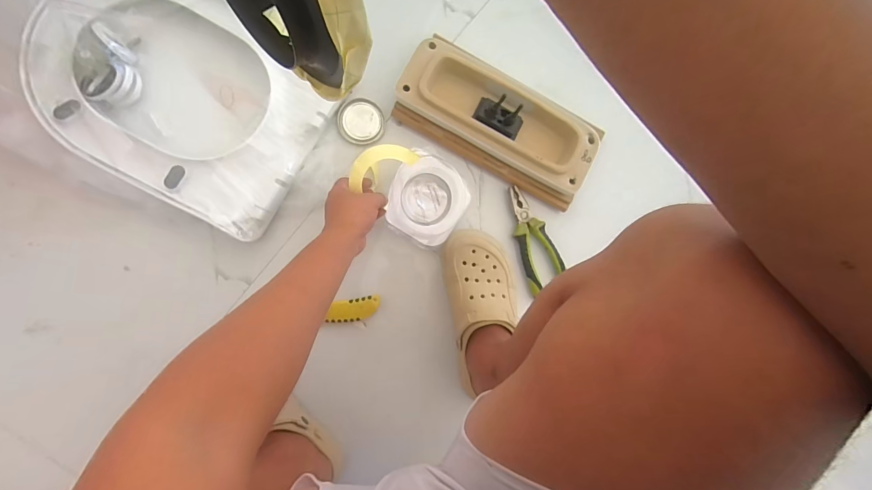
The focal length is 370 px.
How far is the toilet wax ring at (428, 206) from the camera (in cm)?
61.5
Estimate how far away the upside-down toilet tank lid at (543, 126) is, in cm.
62.0
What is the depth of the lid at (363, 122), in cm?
62.2
